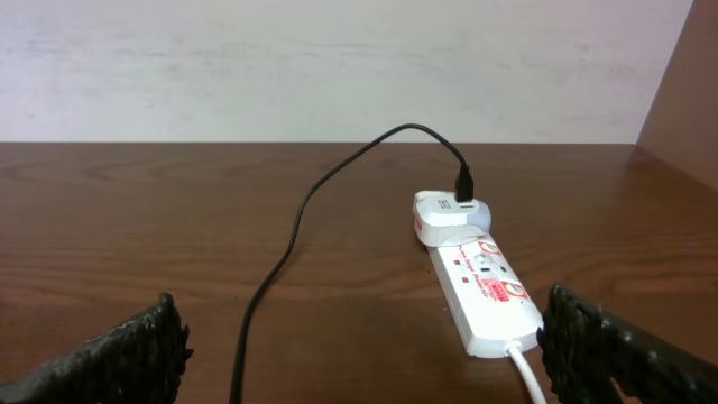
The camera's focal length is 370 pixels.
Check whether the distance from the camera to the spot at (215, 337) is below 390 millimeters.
yes
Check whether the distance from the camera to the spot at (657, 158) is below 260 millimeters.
no
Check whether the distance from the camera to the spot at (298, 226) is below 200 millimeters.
no
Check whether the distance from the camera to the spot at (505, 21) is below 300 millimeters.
no
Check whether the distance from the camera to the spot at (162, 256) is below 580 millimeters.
yes
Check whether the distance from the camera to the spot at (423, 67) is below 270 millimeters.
no
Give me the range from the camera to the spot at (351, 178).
approx. 512 millimeters
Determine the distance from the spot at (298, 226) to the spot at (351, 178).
approx. 128 millimeters
